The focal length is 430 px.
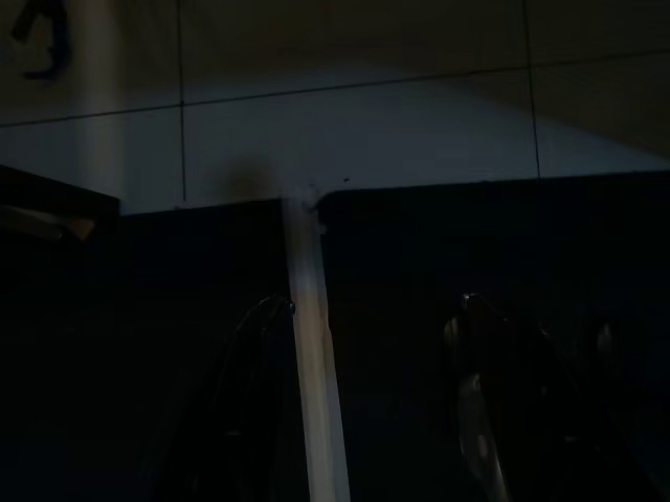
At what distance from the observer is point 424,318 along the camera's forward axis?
0.67 m

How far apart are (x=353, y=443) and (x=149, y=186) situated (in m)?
0.57

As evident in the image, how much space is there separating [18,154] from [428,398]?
898 mm

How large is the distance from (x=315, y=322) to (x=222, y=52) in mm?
522

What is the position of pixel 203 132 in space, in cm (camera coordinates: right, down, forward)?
(-24.5, -21.4, 77.8)

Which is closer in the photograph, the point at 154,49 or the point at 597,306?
the point at 597,306

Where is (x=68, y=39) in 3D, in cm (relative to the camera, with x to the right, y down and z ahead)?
(-53.3, -41.7, 84.5)

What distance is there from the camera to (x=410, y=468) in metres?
0.66

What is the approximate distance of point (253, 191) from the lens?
74.0 centimetres

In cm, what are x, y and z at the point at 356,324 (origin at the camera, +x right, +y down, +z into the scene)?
(2.9, 11.9, 68.6)

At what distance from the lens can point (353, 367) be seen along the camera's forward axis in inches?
26.85

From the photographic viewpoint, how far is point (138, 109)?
810 mm

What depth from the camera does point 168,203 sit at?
775 millimetres

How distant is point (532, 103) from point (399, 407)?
1.741ft

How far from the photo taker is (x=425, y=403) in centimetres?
65.7

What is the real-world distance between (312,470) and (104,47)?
0.87m

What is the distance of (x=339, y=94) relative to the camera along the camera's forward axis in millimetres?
745

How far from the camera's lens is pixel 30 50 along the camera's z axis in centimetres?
85.6

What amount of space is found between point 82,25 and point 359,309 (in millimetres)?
776
